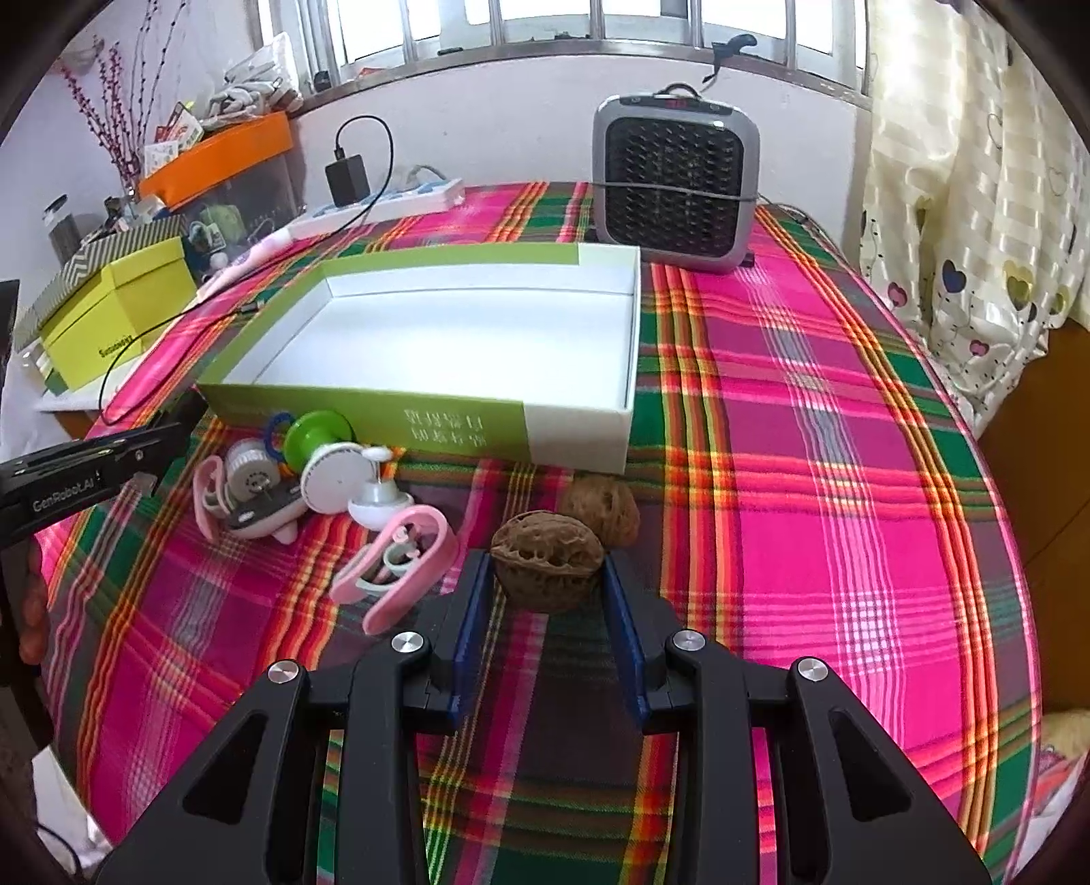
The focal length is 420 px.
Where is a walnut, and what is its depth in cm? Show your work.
Pixel: (546, 557)
Opposite edges: (491, 549), (597, 574)
Size in the image = sqrt((597 - 491)^2 + (574 - 549)^2) = 109 px
Real size ≈ 2.9 cm
Distance from the camera = focal length * real size / size in the image = 420 * 2.9 / 109 = 11.2 cm
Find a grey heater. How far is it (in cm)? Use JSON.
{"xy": [675, 161], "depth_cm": 21.3}
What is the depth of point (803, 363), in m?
0.20
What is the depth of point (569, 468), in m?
0.17
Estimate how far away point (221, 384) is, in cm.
17.5
